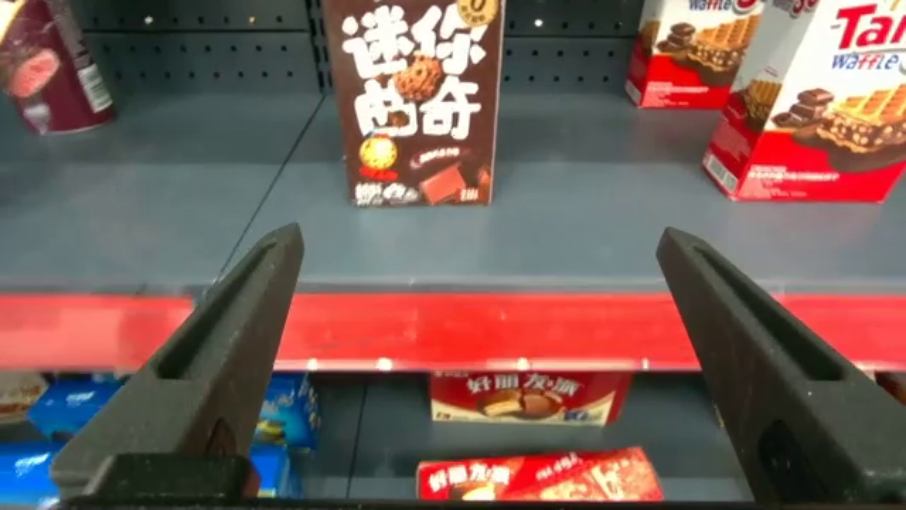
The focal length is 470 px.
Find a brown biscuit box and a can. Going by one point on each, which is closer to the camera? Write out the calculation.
Brown biscuit box: pixel (414, 47), depth ~ 24.4 cm
Can: pixel (51, 80), depth ~ 37.1 cm
Compare the depths: 24.4 < 37.1
Closer: brown biscuit box
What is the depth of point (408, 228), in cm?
28.1
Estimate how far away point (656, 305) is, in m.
0.24
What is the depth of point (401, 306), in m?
0.24
